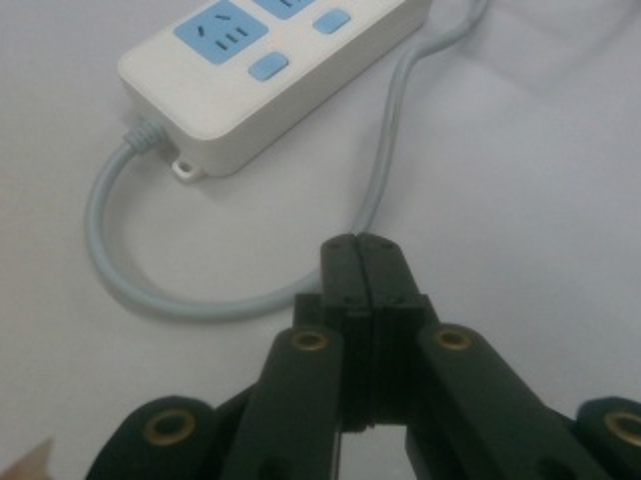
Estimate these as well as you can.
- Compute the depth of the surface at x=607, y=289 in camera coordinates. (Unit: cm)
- 18.7 cm.
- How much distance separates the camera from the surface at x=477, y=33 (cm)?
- 25.2 cm.
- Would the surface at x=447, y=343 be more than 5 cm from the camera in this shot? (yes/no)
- Yes.
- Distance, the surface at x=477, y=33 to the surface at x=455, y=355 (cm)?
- 24.0 cm.
